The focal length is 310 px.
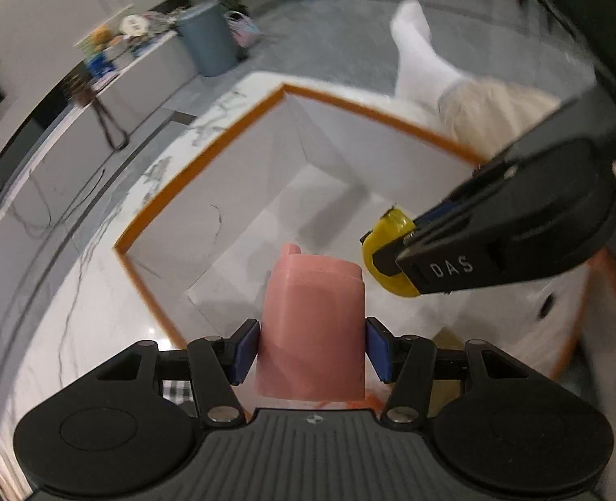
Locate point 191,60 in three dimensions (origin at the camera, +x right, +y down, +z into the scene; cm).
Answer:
(-65.7, -105.9, 137.4)

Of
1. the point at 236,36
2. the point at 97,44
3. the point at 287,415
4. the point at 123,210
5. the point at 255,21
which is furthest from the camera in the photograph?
the point at 255,21

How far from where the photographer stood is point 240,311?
28.2 cm

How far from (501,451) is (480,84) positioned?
33.9 cm

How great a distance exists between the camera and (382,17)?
1.382m

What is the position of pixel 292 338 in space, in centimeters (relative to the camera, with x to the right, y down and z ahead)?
(-0.7, 3.7, 12.4)

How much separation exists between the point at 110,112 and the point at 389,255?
1610mm

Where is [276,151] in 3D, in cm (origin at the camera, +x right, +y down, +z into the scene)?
(-3.2, -10.1, 30.2)

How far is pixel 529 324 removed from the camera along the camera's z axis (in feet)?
0.643

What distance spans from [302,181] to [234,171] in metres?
0.088

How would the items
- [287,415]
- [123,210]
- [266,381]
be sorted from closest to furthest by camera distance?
[287,415], [266,381], [123,210]

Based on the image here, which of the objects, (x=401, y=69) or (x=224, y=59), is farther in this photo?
(x=224, y=59)

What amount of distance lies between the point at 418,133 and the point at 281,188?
17.8cm

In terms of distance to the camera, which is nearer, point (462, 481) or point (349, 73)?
point (462, 481)

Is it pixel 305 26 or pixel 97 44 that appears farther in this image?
pixel 305 26

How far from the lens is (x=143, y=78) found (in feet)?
4.019

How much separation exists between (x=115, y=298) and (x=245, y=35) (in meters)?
1.673

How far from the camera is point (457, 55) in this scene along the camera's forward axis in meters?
1.070

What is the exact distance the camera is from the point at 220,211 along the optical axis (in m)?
0.287

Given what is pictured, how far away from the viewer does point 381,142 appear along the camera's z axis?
23.2cm

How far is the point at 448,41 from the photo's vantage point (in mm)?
1141

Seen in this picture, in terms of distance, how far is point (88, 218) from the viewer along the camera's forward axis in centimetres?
111.8

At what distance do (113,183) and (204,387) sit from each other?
144.3cm
